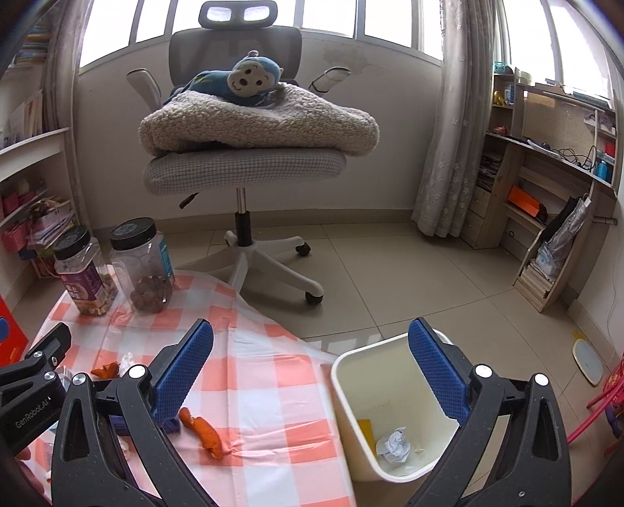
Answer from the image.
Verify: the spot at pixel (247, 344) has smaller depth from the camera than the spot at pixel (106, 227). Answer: yes
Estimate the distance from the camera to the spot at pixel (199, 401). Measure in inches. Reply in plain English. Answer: About 10.0 inches from the camera.
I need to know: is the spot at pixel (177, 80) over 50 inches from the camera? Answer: no
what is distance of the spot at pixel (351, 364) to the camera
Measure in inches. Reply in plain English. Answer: It's roughly 13.8 inches from the lens.
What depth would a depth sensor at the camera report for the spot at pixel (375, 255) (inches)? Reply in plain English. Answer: Estimated at 43.7 inches.
